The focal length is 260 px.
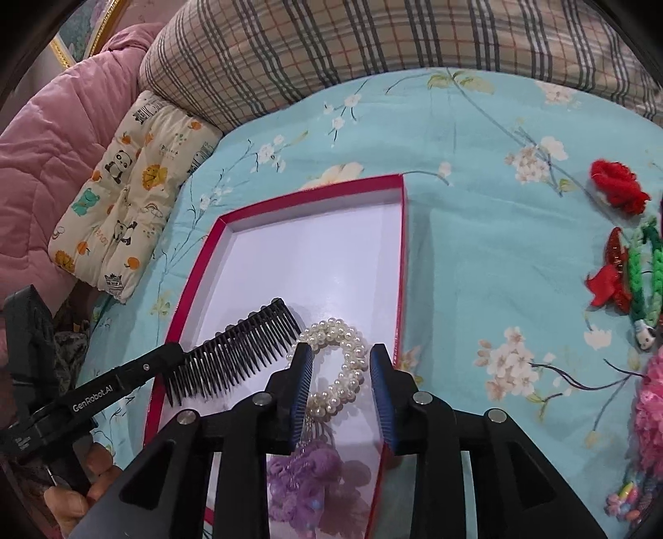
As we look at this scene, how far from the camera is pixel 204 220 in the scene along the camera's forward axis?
0.339 metres

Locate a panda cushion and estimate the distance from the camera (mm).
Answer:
(133,199), 395 mm

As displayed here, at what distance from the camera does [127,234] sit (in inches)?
14.93

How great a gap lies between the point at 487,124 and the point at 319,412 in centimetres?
29.1

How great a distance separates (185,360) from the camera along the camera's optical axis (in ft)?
0.613

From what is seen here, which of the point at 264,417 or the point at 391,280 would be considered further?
the point at 391,280

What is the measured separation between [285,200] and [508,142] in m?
0.230

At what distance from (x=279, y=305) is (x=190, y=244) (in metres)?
0.230

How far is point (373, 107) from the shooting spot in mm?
251

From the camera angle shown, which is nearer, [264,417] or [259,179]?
[264,417]

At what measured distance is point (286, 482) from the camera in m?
0.107

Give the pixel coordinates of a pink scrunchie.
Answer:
[651, 415]

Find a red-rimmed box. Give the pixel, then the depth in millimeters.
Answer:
(401, 249), 160 millimeters

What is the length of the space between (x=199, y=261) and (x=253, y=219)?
76 millimetres

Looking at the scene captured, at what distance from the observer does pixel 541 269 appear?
139 millimetres

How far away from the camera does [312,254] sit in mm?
220

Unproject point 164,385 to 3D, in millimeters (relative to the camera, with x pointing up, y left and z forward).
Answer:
(-88, 150, 174)

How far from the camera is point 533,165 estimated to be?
6.39 inches

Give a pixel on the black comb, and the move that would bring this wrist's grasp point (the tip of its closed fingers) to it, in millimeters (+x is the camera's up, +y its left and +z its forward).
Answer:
[236, 357], offset (-22, 82, 61)

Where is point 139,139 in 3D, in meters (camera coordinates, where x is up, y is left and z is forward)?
(0.314, 0.427, 0.363)

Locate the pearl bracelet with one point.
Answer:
[340,365]

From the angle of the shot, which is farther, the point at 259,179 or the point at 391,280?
the point at 259,179

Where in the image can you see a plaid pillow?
[373, 46]
